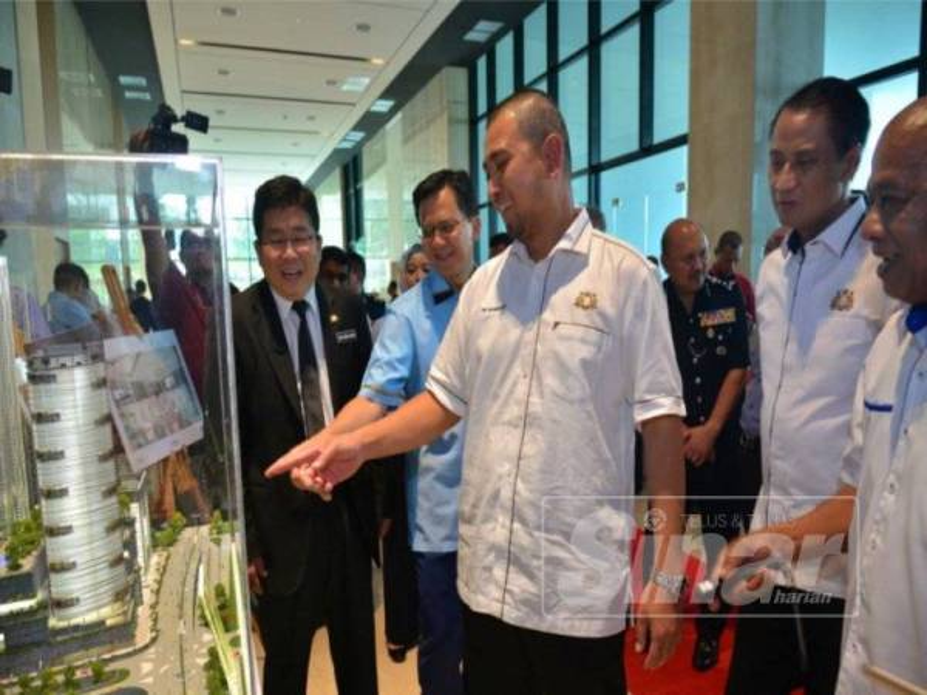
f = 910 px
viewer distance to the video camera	2.8 m.
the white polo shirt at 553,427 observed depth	1.8 m.
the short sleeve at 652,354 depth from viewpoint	1.8 m.
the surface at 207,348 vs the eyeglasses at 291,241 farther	The eyeglasses at 291,241.
